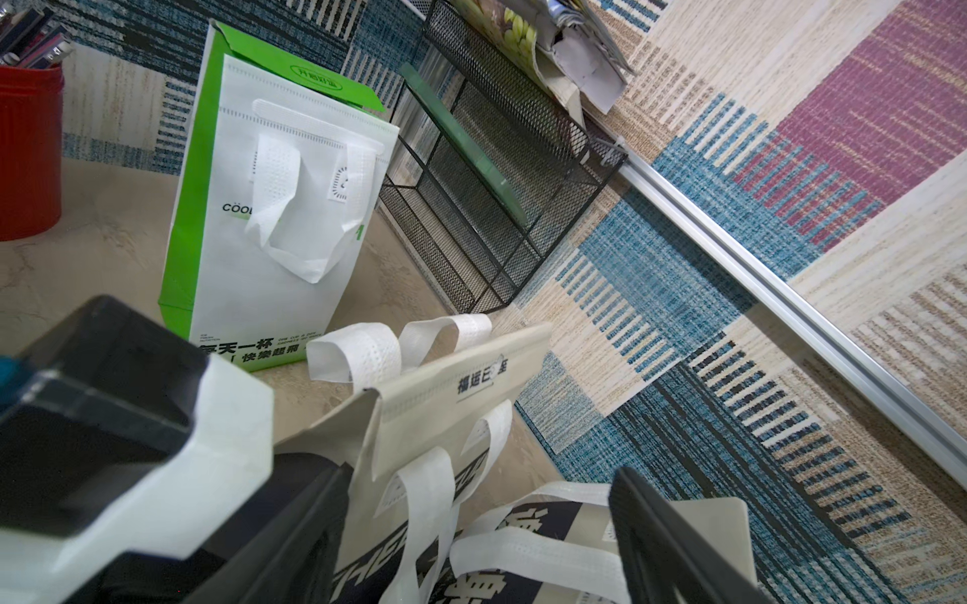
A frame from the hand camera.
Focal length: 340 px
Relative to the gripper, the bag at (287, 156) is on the left.
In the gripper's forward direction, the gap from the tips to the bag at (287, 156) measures 0.191 meters.
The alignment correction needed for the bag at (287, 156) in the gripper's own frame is 0.136 meters to the left and 0.065 meters up.
